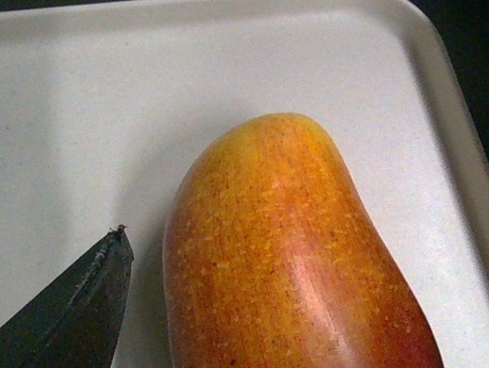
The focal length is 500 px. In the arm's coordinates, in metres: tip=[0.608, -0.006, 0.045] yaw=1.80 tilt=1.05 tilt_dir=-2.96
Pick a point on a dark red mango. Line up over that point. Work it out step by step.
Dark red mango: at (301, 287)
Spot straight below the gripper: (327, 257)
Gap right in the picture: about -0.006 m
Gap up in the picture: about -0.007 m
Picture right, in the arm's axes = (cos(yaw), sin(yaw)) = (cos(1.80), sin(1.80)) = (-0.227, 0.974)
Picture up, in the arm's axes = (-sin(yaw), cos(yaw)) = (-0.974, -0.227)
Move = gap right * picture right + gap up * picture up = -0.006 * (-0.227, 0.974) + (-0.007) * (-0.974, -0.227) = (0.008, -0.004) m
New position = tip + move = (0.608, -0.006) + (0.008, -0.004) = (0.616, -0.010) m
Distance to move = sqrt(0.008^2 + (-0.004)^2) = 0.009 m
Lined up before the move (within 0.02 m)? 0.009 < 0.02, so yes
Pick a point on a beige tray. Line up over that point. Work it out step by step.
Beige tray: at (30, 116)
Spot straight below the gripper: (327, 257)
Gap right in the picture: about -0.094 m
Gap up in the picture: about 0.064 m
Picture right, in the arm's axes = (cos(yaw), sin(yaw)) = (cos(1.80), sin(1.80)) = (-0.227, 0.974)
Picture up, in the arm's axes = (-sin(yaw), cos(yaw)) = (-0.974, -0.227)
Move = gap right * picture right + gap up * picture up = -0.094 * (-0.227, 0.974) + 0.064 * (-0.974, -0.227) = (-0.041, -0.106) m
New position = tip + move = (0.608, -0.006) + (-0.041, -0.106) = (0.567, -0.112) m
Distance to move = sqrt((-0.041)^2 + (-0.106)^2) = 0.114 m
Lined up before the move (within 0.02 m)? 0.114 >= 0.02, so no
